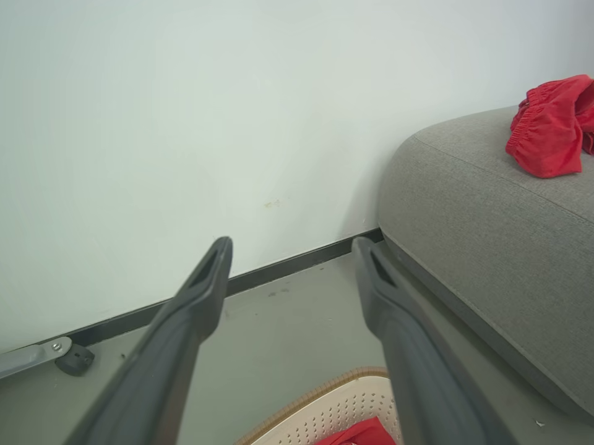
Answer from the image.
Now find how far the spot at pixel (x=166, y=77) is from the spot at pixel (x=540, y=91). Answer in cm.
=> 54.2
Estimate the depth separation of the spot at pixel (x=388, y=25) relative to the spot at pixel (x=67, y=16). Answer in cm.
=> 17.9
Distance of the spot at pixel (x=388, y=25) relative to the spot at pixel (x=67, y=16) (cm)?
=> 47.8
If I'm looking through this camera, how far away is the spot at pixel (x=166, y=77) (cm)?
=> 42.4
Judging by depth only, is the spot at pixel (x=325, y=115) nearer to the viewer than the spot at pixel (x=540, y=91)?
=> no
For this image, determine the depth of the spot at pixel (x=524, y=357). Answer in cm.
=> 44.1
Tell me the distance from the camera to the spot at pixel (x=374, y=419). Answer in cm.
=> 42.9
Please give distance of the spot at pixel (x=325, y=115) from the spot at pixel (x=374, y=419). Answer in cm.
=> 51.2
